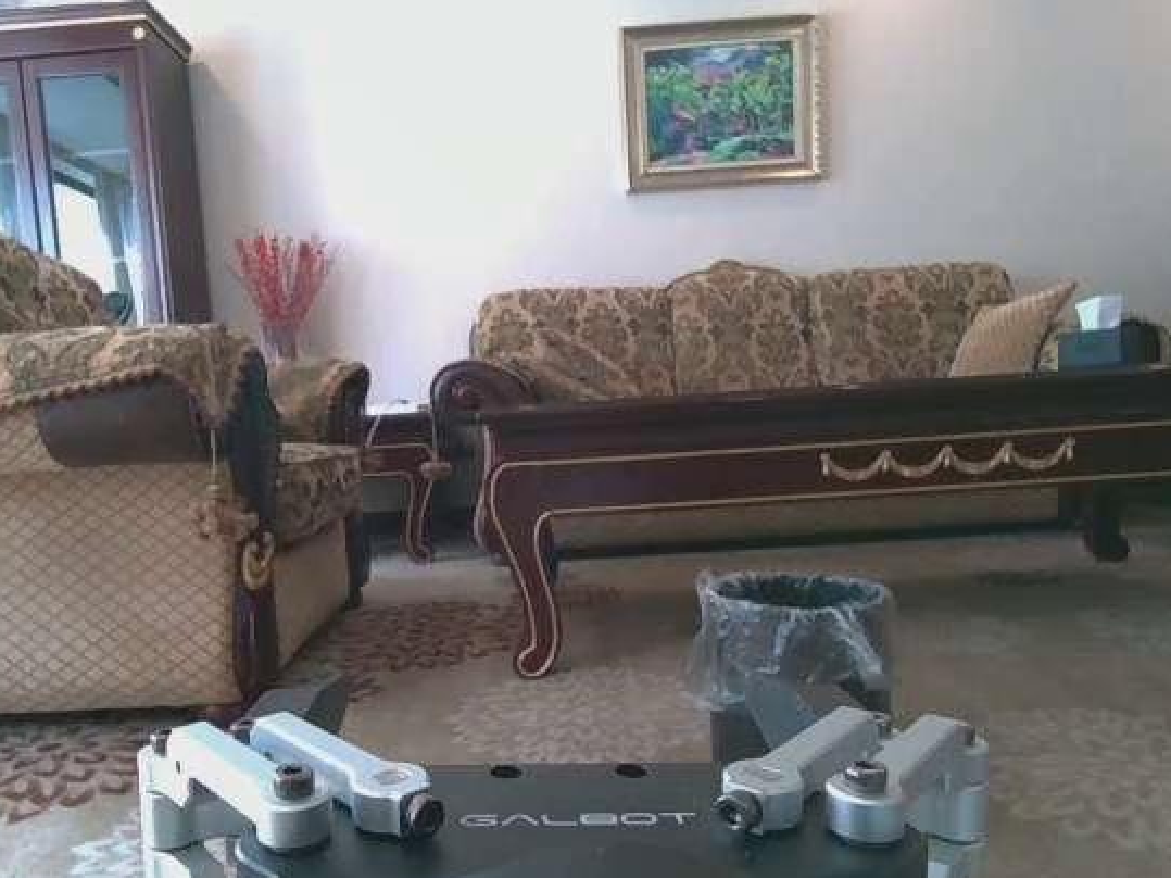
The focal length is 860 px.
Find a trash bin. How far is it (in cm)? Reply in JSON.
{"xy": [785, 640], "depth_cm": 99.9}
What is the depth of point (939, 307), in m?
3.230
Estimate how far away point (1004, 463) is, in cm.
155.7
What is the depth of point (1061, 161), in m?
3.476
